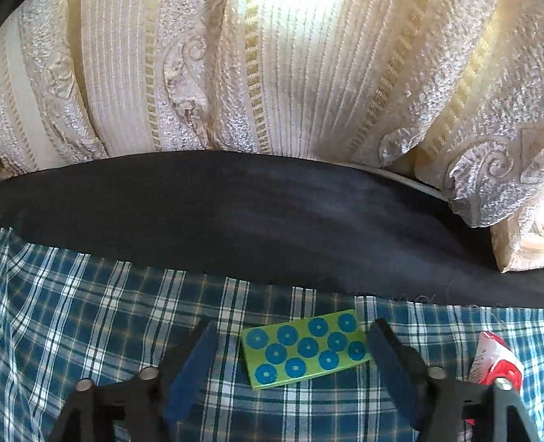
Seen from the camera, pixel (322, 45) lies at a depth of 9 cm.
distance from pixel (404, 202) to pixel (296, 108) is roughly 12 cm
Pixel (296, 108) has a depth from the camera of 14 cm.
